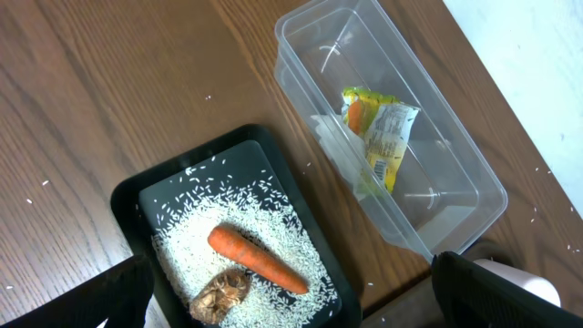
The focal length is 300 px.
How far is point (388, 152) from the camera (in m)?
0.390
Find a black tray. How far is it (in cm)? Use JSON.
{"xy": [137, 227], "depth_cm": 33.5}
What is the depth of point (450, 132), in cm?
36.1
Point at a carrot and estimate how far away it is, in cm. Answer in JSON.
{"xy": [228, 241], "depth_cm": 33.2}
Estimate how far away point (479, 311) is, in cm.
7.4
